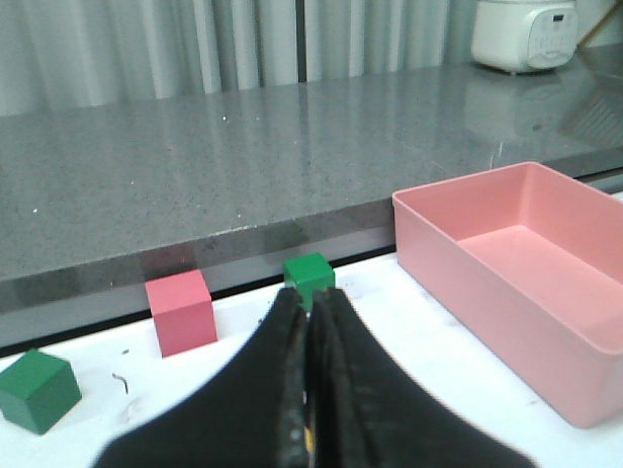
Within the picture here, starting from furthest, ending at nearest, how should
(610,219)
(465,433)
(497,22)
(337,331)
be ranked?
(497,22) → (610,219) → (337,331) → (465,433)

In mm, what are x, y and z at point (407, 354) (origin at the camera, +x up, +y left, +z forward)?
(-124, -99, 523)

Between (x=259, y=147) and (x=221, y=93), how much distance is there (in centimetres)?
38.2

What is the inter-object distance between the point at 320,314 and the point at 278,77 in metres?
1.14

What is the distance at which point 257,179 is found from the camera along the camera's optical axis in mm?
694

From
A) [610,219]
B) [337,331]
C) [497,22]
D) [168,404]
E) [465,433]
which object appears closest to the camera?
[465,433]

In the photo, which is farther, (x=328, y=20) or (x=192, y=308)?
(x=328, y=20)

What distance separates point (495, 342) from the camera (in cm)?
51.1

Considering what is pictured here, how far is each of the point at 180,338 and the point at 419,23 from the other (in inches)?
42.38

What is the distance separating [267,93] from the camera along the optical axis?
1.11 metres

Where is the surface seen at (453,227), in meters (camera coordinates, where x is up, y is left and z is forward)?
(0.009, -0.198, 0.689)

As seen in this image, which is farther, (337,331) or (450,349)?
(450,349)

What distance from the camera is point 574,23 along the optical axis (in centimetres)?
113.5

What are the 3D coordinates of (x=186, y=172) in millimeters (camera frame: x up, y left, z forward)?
(89, 182, 722)

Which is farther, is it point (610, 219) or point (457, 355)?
point (610, 219)

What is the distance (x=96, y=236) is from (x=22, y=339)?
13.2 centimetres

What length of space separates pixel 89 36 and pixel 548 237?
915 mm

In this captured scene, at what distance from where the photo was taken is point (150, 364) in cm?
52.9

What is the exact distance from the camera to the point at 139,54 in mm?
1048

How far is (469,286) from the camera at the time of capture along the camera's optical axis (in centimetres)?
51.9

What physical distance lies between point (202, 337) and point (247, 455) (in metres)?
0.51

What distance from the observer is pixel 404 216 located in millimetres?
606

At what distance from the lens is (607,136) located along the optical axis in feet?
2.66
